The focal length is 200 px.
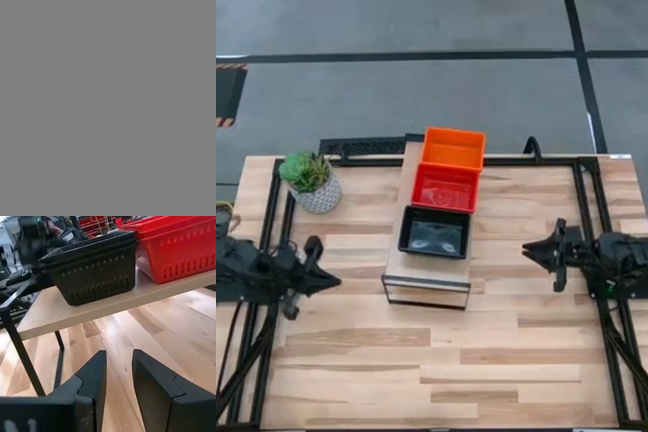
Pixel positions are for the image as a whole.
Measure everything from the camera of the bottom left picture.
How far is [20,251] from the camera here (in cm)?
48.9

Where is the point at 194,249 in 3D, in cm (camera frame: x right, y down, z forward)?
(10.2, -8.7, 23.1)

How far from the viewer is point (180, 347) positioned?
0.36m

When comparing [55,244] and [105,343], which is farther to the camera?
[55,244]

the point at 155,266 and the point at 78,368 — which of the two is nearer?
the point at 155,266

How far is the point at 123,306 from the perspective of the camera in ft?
0.76

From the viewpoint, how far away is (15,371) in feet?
1.42

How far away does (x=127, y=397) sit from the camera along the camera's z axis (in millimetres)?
293

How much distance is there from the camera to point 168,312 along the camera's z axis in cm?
49.4

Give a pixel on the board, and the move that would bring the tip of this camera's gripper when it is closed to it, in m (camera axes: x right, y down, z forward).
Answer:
(147, 294), offset (0.041, -0.053, 0.122)

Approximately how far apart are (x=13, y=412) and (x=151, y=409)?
0.06 metres

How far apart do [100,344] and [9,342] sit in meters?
0.32

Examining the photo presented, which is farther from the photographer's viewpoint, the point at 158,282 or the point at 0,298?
the point at 0,298

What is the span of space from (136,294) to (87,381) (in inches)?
7.37

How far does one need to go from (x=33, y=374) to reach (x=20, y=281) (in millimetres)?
1096

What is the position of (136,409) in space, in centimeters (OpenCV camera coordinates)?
(4.0, 12.0, 27.1)

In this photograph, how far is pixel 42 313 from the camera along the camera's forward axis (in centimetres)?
26.5

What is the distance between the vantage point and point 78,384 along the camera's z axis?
0.212ft
